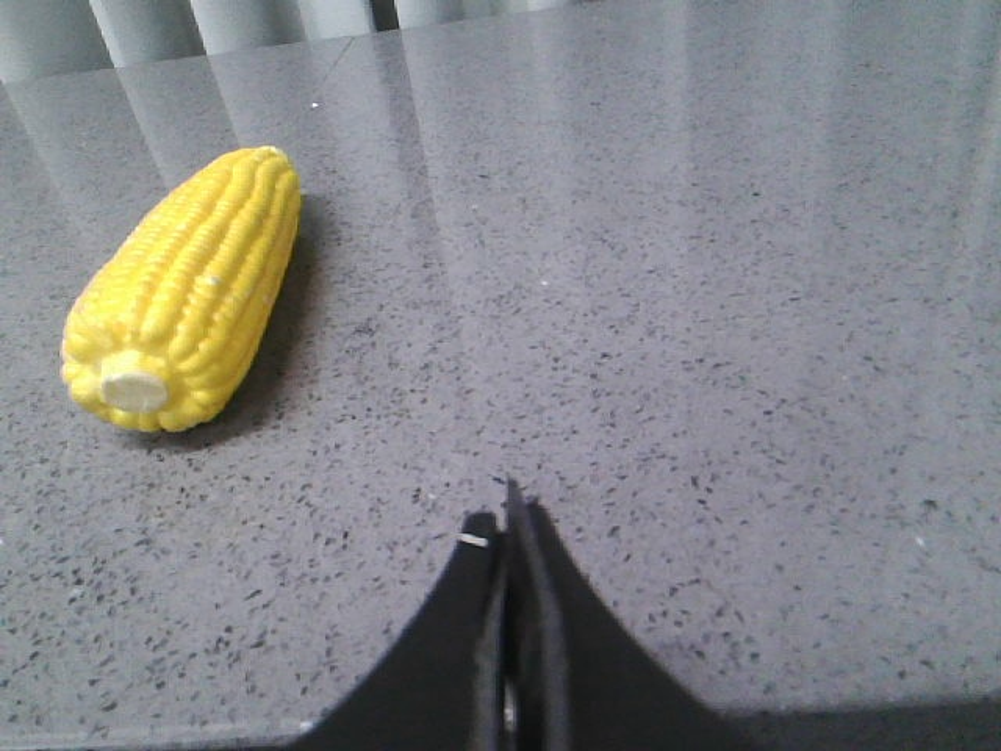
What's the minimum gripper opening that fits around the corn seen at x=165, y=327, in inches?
2 in
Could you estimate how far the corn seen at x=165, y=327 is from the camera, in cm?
21 cm
